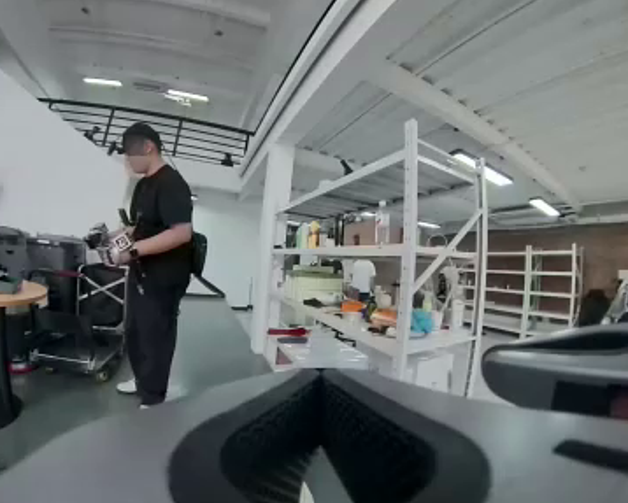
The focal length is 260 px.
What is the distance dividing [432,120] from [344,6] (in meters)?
1.51

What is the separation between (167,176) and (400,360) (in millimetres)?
1453

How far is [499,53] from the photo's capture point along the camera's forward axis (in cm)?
134.4

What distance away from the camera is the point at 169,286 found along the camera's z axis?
1.32m

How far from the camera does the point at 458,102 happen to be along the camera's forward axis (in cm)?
194.8

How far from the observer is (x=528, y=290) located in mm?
4492

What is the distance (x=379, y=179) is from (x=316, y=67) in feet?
3.71

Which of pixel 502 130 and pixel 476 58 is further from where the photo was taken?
pixel 502 130

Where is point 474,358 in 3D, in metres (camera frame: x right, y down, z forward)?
(0.846, 0.577, 1.230)

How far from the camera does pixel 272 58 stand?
169.42 inches

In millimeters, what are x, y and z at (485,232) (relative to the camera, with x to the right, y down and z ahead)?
(897, -95, 1243)

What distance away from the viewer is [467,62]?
1.50m

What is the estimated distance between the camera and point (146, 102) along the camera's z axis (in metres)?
5.76

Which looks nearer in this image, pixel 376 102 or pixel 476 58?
pixel 476 58

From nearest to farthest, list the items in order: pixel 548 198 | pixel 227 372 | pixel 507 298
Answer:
pixel 227 372, pixel 548 198, pixel 507 298

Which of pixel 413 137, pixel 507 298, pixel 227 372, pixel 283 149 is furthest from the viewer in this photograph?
pixel 507 298

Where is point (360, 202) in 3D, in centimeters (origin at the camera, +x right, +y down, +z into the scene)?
(37.1, -39.1, 206.5)

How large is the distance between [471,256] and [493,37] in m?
1.48

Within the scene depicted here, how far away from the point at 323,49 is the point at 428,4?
0.92 meters

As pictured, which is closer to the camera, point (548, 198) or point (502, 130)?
point (502, 130)

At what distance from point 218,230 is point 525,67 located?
18.125 feet

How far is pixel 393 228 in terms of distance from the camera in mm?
1378

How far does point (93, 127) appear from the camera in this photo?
3.94m
